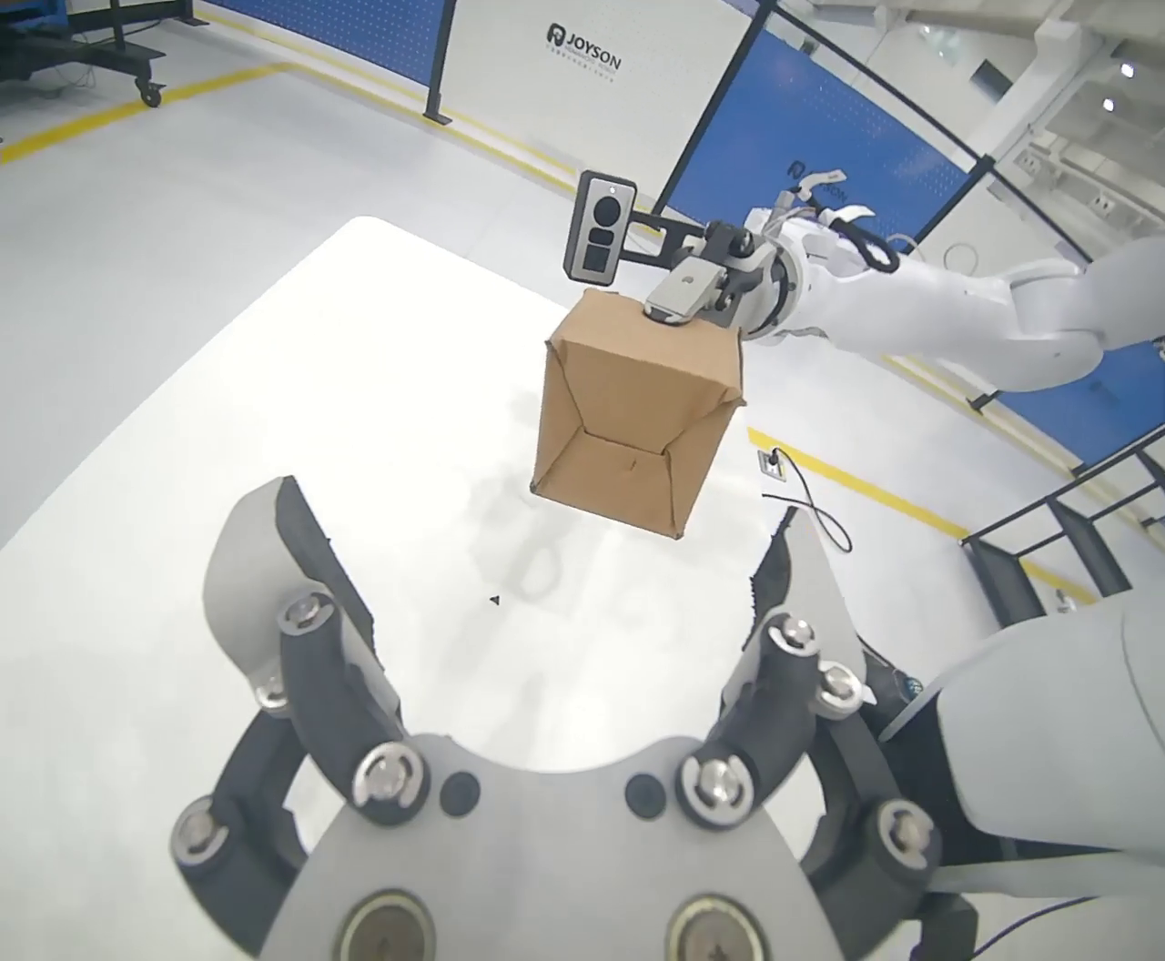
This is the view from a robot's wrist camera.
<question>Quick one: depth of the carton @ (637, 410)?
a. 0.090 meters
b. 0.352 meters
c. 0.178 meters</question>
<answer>c</answer>
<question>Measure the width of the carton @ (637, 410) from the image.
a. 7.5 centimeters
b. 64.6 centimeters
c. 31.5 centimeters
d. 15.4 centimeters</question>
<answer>a</answer>
